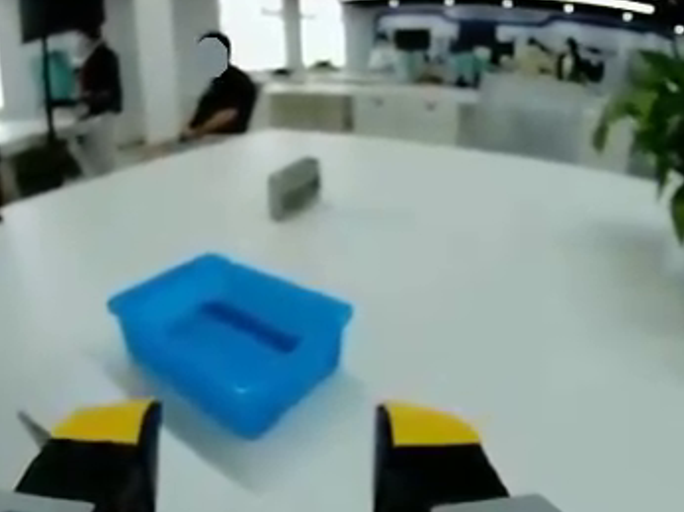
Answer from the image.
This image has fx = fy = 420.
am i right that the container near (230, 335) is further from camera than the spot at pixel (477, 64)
no
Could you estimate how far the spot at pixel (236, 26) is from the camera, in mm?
approx. 4622 mm
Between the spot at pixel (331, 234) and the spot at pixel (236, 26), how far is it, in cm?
approx. 511.7 cm
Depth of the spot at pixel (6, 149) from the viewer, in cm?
approx. 152.2 cm
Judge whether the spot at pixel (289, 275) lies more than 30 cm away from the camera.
yes
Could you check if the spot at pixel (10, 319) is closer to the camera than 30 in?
yes
